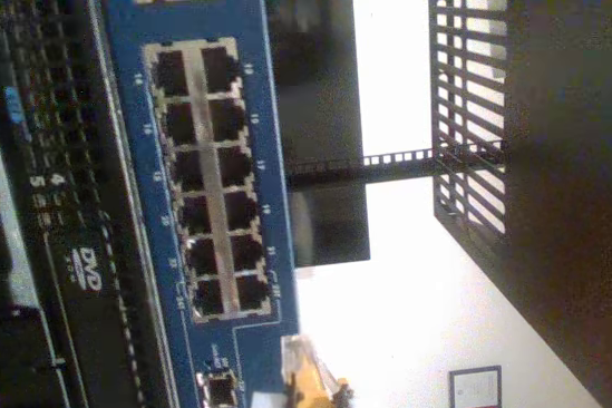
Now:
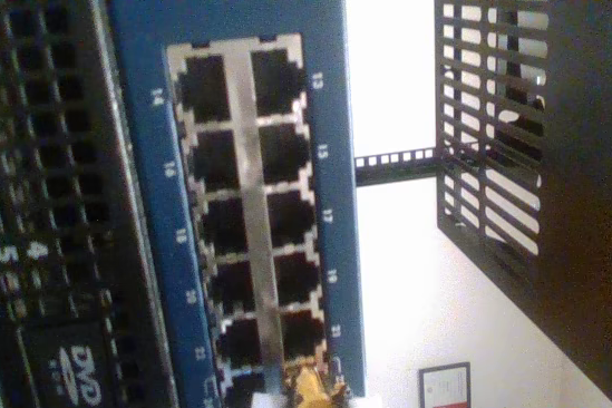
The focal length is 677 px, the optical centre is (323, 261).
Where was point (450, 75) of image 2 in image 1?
[444, 78]
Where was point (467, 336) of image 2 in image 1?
[498, 339]
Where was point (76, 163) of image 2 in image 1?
[83, 122]
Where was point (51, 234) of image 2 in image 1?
[67, 169]
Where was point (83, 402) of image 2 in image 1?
[89, 288]
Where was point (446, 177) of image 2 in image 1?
[442, 171]
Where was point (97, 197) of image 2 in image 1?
[96, 145]
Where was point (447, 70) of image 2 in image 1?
[441, 74]
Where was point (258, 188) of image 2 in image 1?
[209, 144]
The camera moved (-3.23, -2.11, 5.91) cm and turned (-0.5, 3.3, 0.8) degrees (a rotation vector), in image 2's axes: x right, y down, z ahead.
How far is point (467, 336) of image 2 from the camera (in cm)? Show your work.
Same point in image 1: (498, 339)
Lens distortion: small
Without the rotation = (498, 339) rotated by (0.5, -3.3, -0.8) degrees = (458, 330)
Shift in x = 458 - 467 = -9 px, too small to triangulate
Depth ≈ 303.2 cm
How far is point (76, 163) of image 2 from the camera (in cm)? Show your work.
Same point in image 1: (83, 122)
Lens distortion: small
Without the rotation = (83, 122) rotated by (0.5, -3.3, -0.8) degrees = (36, 116)
Shift in y = 116 - 163 = -47 px
Pixels from centre = 116 - 261 = -145 px
Depth = (focal length * move down - pixels from centre * move ahead) / shift = (677 * (-2.11) - (-145) * 5.91) / (-47) = (-1428.47 - (-856.95)) / (-47) = -571.52 / (-47) = 12.2 cm
